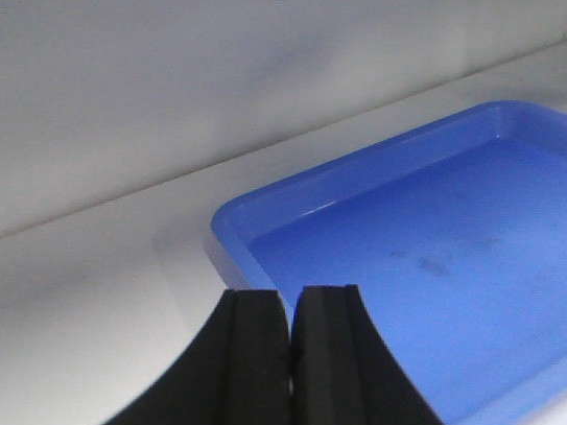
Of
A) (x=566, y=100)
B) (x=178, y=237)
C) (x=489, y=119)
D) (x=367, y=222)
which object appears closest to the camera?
(x=367, y=222)

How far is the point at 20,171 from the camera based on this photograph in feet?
1.561

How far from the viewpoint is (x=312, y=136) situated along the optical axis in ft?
1.856

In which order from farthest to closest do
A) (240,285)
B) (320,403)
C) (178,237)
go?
(178,237)
(240,285)
(320,403)

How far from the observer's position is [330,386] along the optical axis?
3.24 inches

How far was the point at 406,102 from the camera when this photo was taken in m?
0.602

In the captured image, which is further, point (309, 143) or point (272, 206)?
point (309, 143)

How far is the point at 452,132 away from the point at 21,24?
38.5cm

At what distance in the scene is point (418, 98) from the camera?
0.608 meters

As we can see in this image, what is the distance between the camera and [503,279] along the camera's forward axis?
334 millimetres

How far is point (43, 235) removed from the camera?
1.569 ft

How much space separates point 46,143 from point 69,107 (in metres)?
0.040

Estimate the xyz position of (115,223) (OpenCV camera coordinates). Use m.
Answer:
(-0.154, 0.010, 0.475)

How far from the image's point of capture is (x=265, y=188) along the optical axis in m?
0.423

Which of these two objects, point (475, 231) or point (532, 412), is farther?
point (475, 231)

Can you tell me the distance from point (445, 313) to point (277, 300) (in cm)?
23.2

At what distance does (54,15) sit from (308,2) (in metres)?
0.242

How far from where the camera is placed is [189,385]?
81 mm

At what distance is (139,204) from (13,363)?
191mm

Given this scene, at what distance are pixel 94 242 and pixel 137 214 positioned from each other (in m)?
0.047

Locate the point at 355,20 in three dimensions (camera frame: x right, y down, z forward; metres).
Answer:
(0.079, -0.209, 0.553)

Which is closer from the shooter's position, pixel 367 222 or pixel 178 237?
pixel 367 222

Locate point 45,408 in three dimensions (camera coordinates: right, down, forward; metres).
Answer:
(-0.140, 0.116, 0.313)
